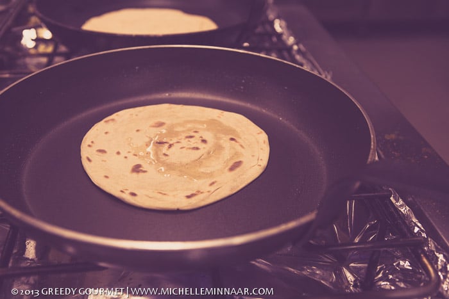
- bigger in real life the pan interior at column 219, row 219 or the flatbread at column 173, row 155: The pan interior.
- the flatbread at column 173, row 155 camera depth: 49.9 centimetres.
